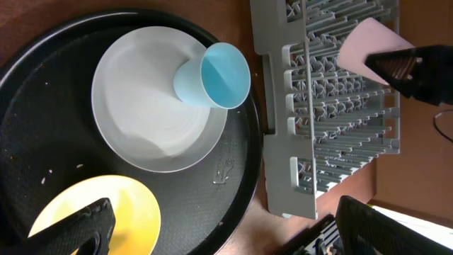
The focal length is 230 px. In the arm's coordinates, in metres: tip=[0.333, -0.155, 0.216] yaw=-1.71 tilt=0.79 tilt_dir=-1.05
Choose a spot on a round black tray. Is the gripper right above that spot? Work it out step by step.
Round black tray: at (51, 139)
Where the gripper would land: (107, 154)
Offset right in the image ~ -0.055 m
Offset up in the image ~ 0.019 m
Image right, in the arm's axes = (cos(yaw), sin(yaw)) = (cos(-1.71), sin(-1.71)) = (-0.139, -0.990)
Image up, in the arm's axes = (-sin(yaw), cos(yaw)) = (0.990, -0.139)
Move = offset right * image right + offset up * image up = -0.055 * (-0.139, -0.990) + 0.019 * (0.990, -0.139) = (0.026, 0.052) m
Target = tip + move = (0.333, -0.155) + (0.026, 0.052) = (0.359, -0.103) m
Distance to move = sqrt(0.026**2 + 0.052**2) = 0.058 m
Lined up (within 0.02 m)? 0.058 >= 0.02, so no
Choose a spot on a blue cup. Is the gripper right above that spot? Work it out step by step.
Blue cup: at (211, 80)
Where the gripper would land: (107, 154)
Offset right in the image ~ 0.131 m
Offset up in the image ~ 0.100 m
Image right, in the arm's axes = (cos(yaw), sin(yaw)) = (cos(-1.71), sin(-1.71)) = (-0.139, -0.990)
Image up, in the arm's axes = (-sin(yaw), cos(yaw)) = (0.990, -0.139)
Move = offset right * image right + offset up * image up = 0.131 * (-0.139, -0.990) + 0.100 * (0.990, -0.139) = (0.081, -0.144) m
Target = tip + move = (0.333, -0.155) + (0.081, -0.144) = (0.414, -0.299) m
Distance to move = sqrt(0.081**2 + (-0.144)**2) = 0.165 m
Lined up (within 0.02 m)? 0.165 >= 0.02, so no
